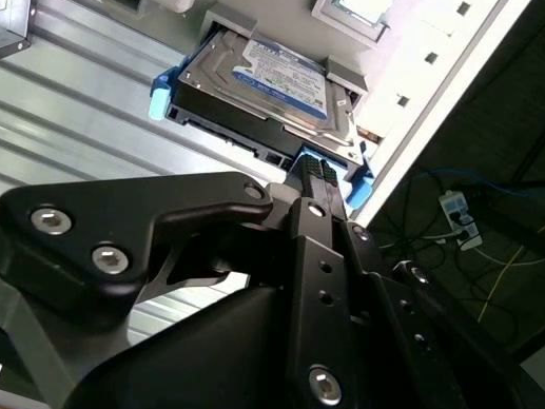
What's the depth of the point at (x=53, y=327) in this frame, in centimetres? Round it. It's about 7 centimetres away.
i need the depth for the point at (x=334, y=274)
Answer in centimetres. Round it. 9 centimetres, roughly.
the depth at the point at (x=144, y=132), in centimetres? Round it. 38 centimetres or so.
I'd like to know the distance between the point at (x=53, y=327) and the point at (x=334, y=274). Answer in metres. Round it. Close to 0.06 metres.
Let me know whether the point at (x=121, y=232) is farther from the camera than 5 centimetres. yep
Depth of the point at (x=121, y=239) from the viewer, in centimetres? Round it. 8 centimetres, roughly.
